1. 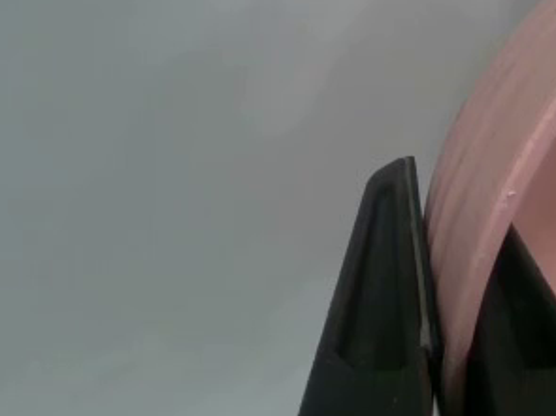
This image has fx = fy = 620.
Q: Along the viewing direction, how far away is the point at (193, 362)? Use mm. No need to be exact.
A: By my estimate, the point at (193, 362) is 203 mm from the camera.
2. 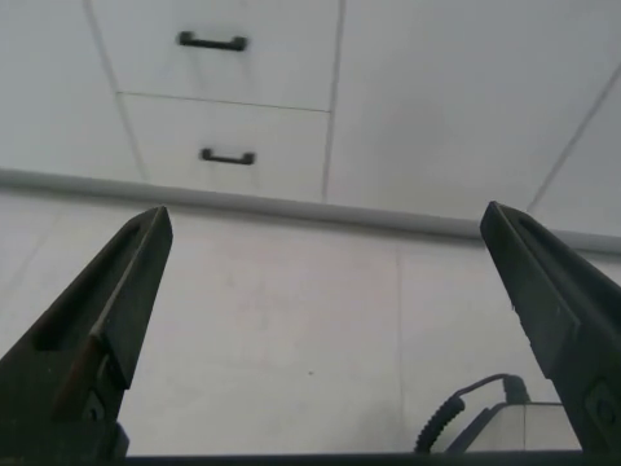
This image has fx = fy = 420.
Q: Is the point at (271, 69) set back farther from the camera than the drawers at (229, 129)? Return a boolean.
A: False
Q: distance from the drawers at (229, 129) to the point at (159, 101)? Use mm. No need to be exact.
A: The straight-line distance between the drawers at (229, 129) and the point at (159, 101) is 127 mm.
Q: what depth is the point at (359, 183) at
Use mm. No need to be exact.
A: From where the picture was taken, the point at (359, 183) is about 815 mm away.
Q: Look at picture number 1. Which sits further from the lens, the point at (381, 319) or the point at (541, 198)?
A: Ranking the point at (541, 198) and the point at (381, 319) by depth, the farther comes out as the point at (541, 198).
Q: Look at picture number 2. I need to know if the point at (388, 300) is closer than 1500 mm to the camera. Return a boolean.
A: True
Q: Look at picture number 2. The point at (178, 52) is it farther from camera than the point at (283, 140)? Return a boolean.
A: False
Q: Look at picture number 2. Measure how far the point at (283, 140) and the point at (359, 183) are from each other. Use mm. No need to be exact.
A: The actual distance between the point at (283, 140) and the point at (359, 183) is close to 169 mm.
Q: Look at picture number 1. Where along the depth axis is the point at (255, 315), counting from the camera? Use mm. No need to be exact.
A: The camera's distance to the point at (255, 315) comes out to 199 mm.
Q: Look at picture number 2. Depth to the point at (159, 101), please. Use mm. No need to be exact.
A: The range from the camera to the point at (159, 101) is 723 mm.
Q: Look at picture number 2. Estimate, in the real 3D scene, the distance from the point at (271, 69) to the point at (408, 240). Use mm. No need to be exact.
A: The direct distance between the point at (271, 69) and the point at (408, 240) works out to 496 mm.
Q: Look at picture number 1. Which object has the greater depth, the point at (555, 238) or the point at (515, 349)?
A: Of the point at (555, 238) and the point at (515, 349), the more distant from the viewpoint is the point at (555, 238).
